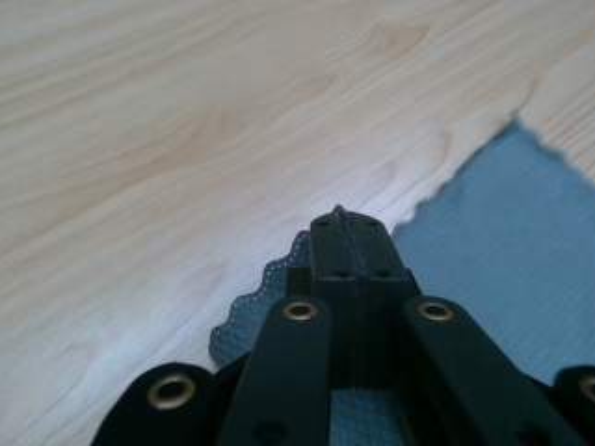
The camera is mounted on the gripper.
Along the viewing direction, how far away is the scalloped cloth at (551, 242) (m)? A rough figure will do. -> 0.16 m
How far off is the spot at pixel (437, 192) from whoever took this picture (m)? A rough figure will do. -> 0.17 m
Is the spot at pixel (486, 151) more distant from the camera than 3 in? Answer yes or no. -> yes
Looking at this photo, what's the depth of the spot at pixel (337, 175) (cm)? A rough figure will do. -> 17 cm
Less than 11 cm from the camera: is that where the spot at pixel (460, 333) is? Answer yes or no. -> yes
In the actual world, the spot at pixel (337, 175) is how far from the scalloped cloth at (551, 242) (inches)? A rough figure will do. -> 4 in
